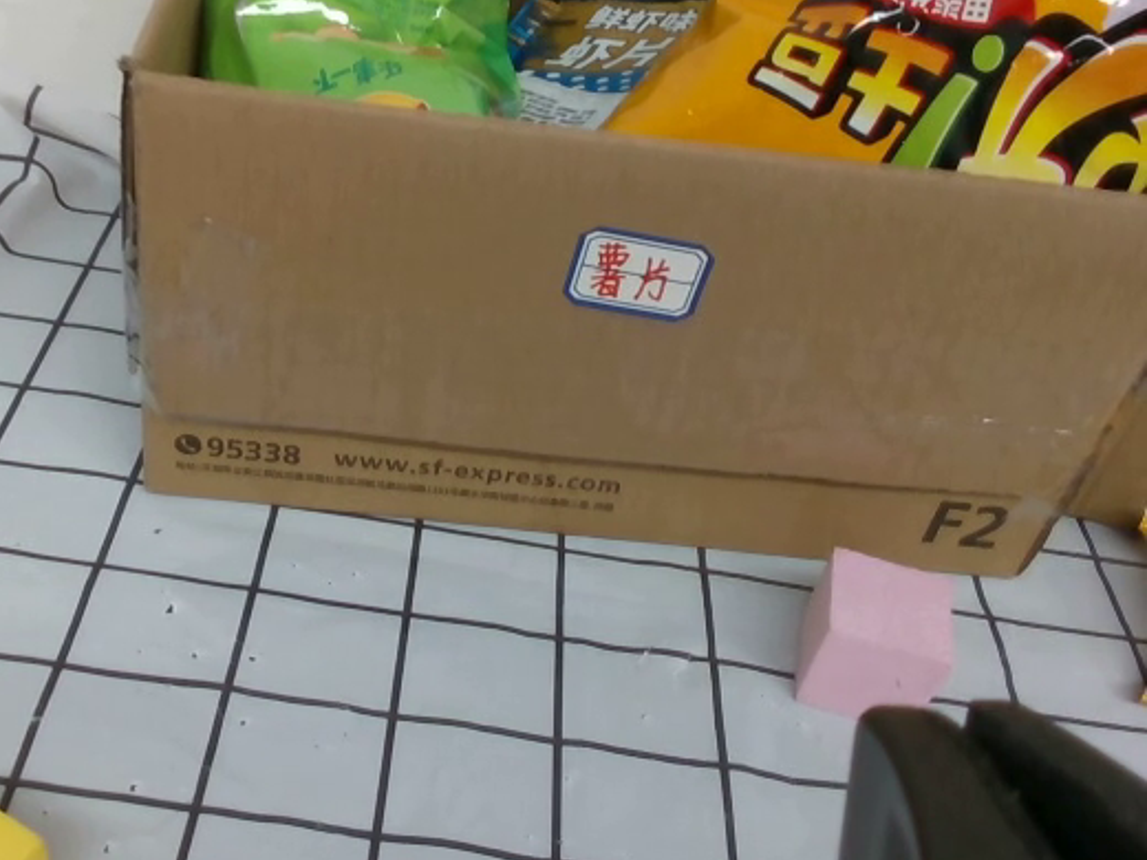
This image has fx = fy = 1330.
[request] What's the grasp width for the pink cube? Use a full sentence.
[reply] The breadth of the pink cube is about 0.047m.
